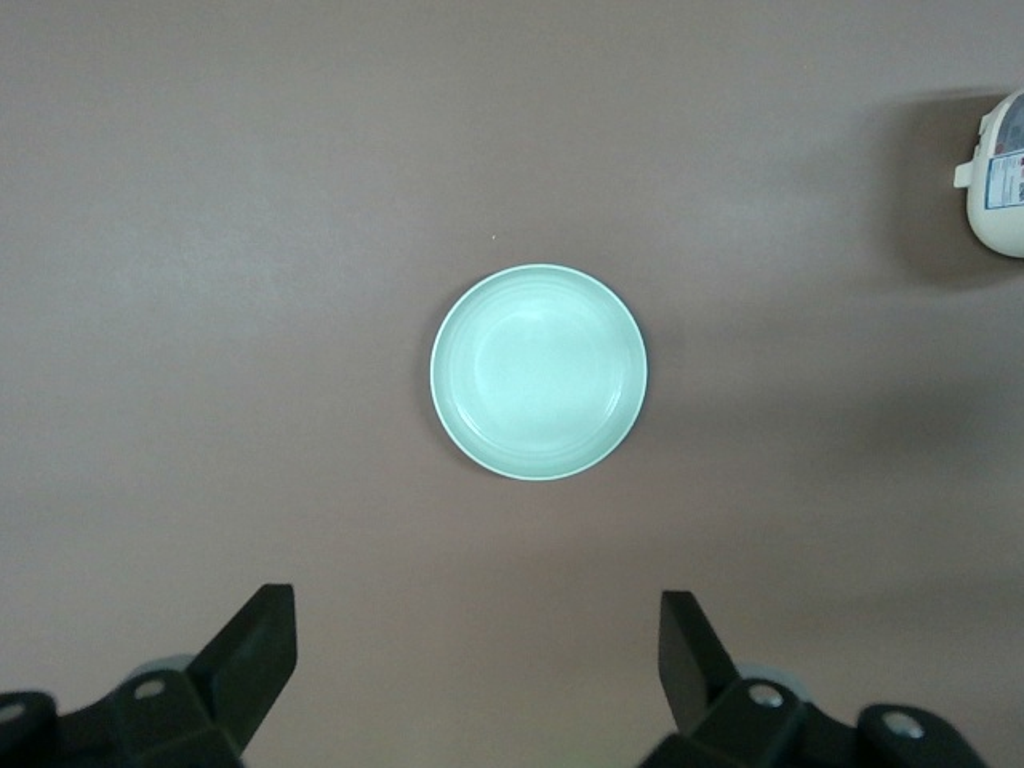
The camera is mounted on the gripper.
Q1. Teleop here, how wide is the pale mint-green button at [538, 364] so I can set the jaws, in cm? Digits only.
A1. 18.2

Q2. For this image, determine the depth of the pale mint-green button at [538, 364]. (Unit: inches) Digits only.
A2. 21.3

